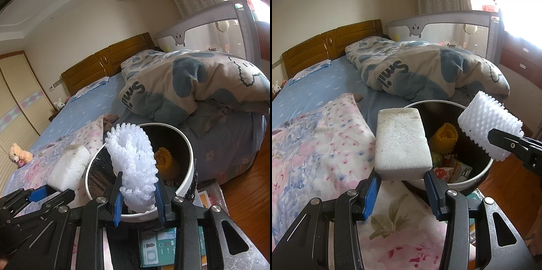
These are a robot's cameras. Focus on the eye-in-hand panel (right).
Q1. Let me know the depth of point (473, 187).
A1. 17.9 centimetres

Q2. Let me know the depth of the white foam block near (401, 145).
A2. 11.3 centimetres

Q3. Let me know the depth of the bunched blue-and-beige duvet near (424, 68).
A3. 37.7 centimetres

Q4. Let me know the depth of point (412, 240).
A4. 11.6 centimetres

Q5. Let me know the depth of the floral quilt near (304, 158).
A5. 20.9 centimetres

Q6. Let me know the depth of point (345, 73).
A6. 88.4 centimetres

